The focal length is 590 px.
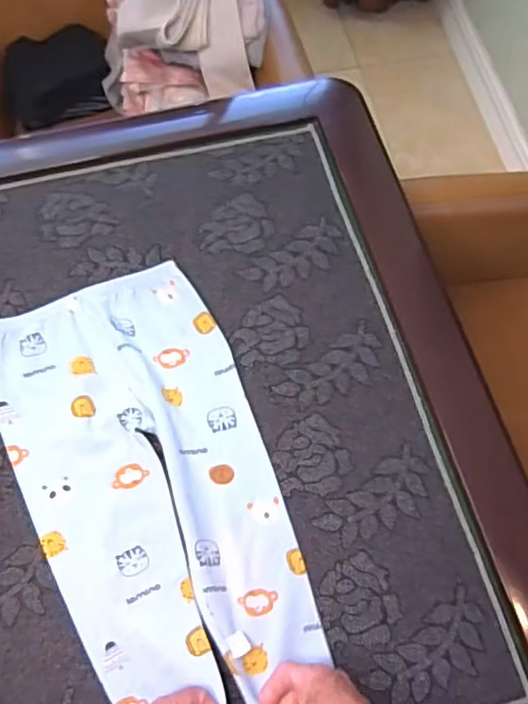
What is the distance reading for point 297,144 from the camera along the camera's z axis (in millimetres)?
888

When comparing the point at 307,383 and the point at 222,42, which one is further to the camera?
the point at 222,42

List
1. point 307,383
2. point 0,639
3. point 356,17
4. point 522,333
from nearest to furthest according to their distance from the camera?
point 0,639, point 307,383, point 522,333, point 356,17

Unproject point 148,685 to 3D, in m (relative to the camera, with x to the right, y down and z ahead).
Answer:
(-0.118, 0.341, 0.547)

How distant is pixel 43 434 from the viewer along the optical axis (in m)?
0.670

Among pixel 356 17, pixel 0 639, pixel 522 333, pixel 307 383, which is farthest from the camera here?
pixel 356 17

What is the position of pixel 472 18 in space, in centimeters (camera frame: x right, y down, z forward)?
(61.1, -97.0, 197.6)

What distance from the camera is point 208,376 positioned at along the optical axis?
72.2 centimetres

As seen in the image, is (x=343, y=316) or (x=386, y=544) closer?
(x=386, y=544)

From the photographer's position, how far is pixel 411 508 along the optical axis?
65.8cm

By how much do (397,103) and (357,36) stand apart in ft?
0.966

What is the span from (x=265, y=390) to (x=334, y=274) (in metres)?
0.189

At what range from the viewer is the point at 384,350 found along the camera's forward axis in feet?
2.453

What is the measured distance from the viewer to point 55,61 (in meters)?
1.309

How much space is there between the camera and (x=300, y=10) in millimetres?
2253

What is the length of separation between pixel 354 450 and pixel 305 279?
237mm

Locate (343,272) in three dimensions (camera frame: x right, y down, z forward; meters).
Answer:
(0.099, -0.093, 0.800)

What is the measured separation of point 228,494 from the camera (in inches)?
25.58

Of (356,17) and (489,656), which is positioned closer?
(489,656)

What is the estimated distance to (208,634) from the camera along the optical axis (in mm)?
561

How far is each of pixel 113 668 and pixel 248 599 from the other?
0.156 metres

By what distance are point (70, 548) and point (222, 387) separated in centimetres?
25.6

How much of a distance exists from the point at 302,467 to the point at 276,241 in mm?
313
